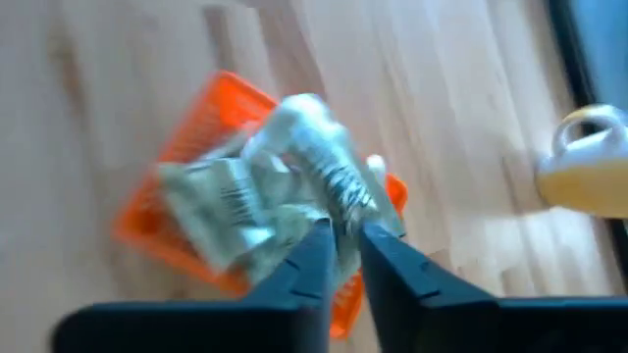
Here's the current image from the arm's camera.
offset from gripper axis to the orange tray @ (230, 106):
6.8 centimetres to the left, 2.7 centimetres up
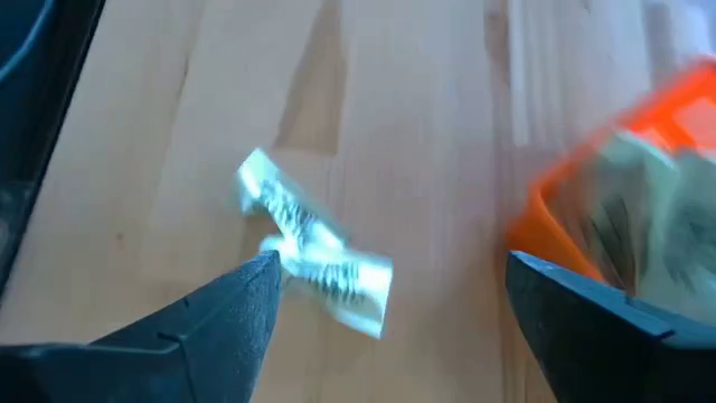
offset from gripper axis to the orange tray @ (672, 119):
16.8 centimetres to the right, 2.8 centimetres up
